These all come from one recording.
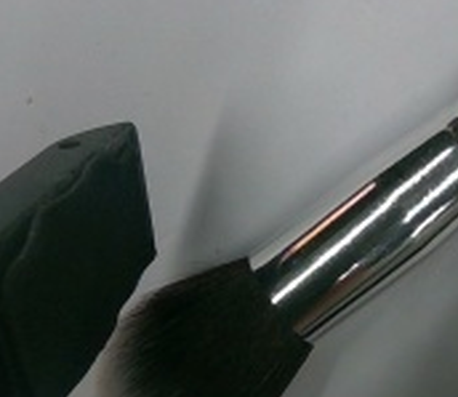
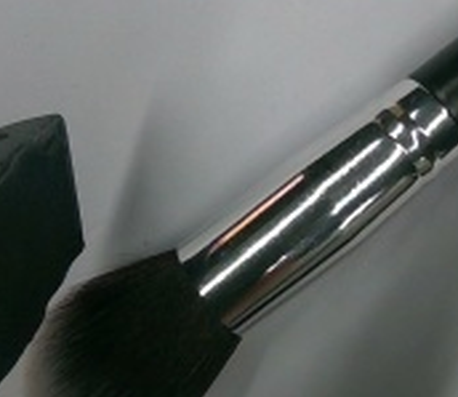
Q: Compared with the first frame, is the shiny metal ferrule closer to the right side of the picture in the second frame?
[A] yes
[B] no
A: [B] no
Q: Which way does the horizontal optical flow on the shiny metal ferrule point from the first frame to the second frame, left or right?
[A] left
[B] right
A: [A] left
